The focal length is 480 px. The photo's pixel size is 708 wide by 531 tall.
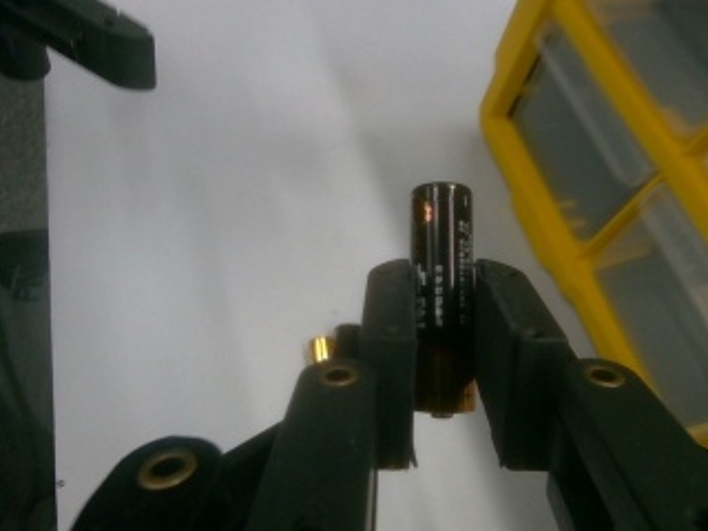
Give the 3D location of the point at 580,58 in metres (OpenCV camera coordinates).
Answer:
(0.123, -0.113, 0.250)

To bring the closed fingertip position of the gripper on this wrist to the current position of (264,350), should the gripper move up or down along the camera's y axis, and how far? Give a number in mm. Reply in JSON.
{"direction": "down", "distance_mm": 39}

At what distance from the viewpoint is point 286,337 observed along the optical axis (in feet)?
0.876

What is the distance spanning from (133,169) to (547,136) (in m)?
0.260

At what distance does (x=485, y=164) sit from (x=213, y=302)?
21.0cm

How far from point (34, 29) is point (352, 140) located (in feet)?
0.675

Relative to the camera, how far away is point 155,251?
11.13 inches

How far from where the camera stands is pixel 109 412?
24.0 cm

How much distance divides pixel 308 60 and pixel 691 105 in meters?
0.264

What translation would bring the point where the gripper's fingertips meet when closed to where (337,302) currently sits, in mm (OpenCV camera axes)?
(-28, 14, 169)

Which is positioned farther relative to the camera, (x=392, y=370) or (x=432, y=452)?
(x=432, y=452)

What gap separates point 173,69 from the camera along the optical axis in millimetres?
349

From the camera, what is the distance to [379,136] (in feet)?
1.128

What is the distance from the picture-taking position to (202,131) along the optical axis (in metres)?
0.326

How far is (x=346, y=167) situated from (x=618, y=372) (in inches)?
10.92

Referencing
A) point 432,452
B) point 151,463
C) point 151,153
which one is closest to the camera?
point 151,463

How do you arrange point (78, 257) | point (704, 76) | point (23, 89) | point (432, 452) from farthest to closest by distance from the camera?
1. point (23, 89)
2. point (78, 257)
3. point (432, 452)
4. point (704, 76)

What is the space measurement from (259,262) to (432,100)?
0.189m

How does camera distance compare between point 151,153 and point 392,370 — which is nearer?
point 392,370

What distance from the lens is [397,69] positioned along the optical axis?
0.379 meters

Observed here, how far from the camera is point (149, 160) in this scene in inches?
12.24

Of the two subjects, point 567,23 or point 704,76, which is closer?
point 704,76

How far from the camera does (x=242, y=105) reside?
341 mm

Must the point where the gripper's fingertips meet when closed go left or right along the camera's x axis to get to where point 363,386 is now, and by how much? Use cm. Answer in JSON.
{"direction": "left", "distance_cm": 1.8}

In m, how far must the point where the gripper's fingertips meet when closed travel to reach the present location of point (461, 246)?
0.020

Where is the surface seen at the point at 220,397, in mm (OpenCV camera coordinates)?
(-67, 66, 248)

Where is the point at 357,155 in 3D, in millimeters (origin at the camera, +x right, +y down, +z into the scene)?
(3, -76, 333)
